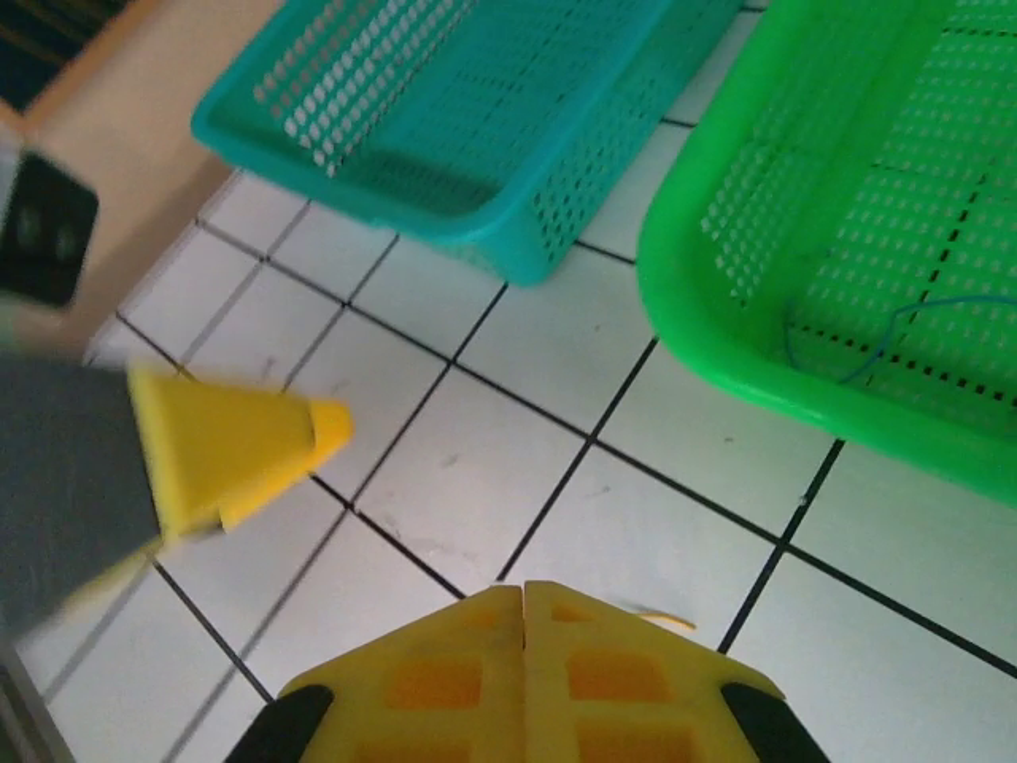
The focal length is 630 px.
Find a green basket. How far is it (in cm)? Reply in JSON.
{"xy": [828, 245], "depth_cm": 31.0}
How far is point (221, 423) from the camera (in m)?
0.13
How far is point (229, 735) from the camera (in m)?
0.32
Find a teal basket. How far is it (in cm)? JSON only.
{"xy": [467, 126], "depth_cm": 44.6}
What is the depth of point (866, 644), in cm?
24.1
